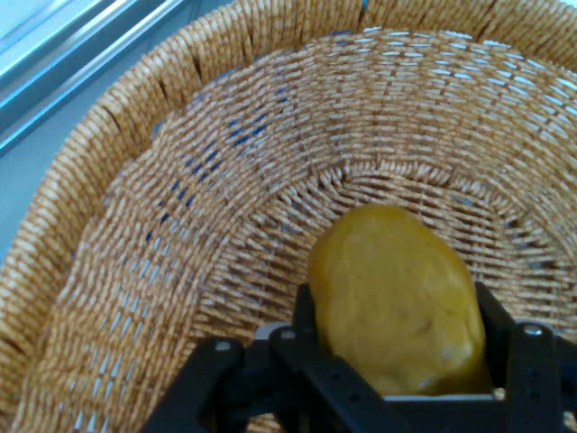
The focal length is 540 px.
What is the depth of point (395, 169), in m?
0.247
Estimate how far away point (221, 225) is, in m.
0.227
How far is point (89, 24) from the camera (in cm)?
32.9
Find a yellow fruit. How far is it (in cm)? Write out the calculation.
Location: (393, 290)
Edge pixels: (316, 317), (473, 290)
Span in the image = √((473 - 316)² + (317 - 290)²) = 159 px
Physical span ≈ 4.4 cm
Distance from the camera = focal length × physical span / span in the image = 540 × 4.4 / 159 = 14.9 cm
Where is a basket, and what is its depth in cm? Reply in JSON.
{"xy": [281, 115], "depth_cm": 22.9}
